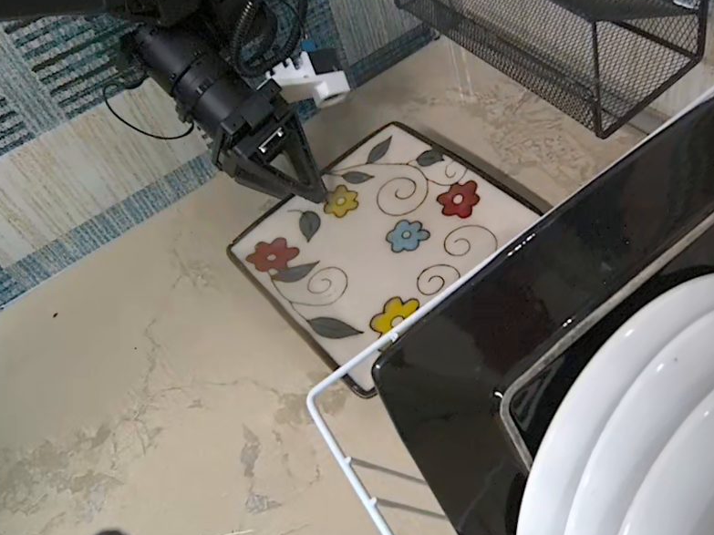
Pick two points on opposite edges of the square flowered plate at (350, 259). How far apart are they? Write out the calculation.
Actual size ≈ 21.4 cm
Edge pixels: (281, 309), (471, 163)
Apparent size = √((471 - 281)² + (309 - 163)²) = 240 px
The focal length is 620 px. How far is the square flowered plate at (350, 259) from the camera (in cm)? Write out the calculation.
Distance from the camera = focal length × actual size / apparent size = 620 × 21.4 / 240 = 55.3 cm
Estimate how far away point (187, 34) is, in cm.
53.6
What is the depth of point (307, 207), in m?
0.596
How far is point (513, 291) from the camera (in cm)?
24.8
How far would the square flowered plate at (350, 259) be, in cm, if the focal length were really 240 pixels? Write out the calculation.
Distance from the camera = focal length × actual size / apparent size = 240 × 21.4 / 240 = 21.4 cm
